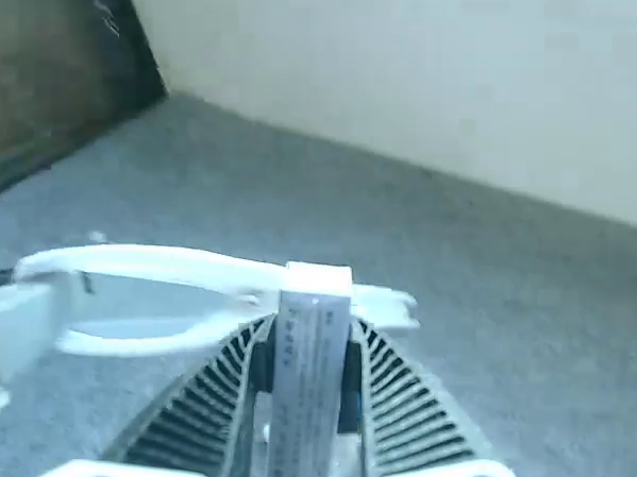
please estimate depth for the spot at pixel (508,249)

45.3cm

In terms of distance to the camera, which is greater: the spot at pixel (247,439) or the pale block at (309,365)?

the pale block at (309,365)

From the camera's point of view, is the spot at pixel (543,200) more than 36cm away? True or false?

true

At what distance from the camera does the spot at pixel (320,397) appear?

12.4cm

How far is the pale block at (309,365) away from the spot at pixel (449,103)?

43.9cm

Could you work out the distance between the spot at pixel (321,181) and the spot at pixel (56,258)?

40.7cm

What distance is there between the spot at pixel (320,397) and the spot at pixel (543,200)?

44.7cm

Where along the depth axis is the spot at pixel (321,181), counting from the camera?

56.8cm

